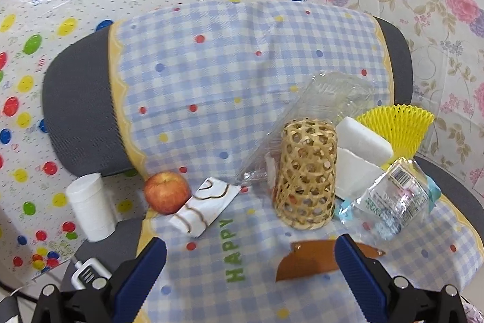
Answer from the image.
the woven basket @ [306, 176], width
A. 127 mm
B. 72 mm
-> B. 72 mm
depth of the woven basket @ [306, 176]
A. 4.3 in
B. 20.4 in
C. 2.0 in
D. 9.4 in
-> D. 9.4 in
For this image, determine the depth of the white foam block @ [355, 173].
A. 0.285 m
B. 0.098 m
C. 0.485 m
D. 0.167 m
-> A. 0.285 m
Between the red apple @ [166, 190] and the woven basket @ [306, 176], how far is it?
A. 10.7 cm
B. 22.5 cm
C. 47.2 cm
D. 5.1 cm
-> B. 22.5 cm
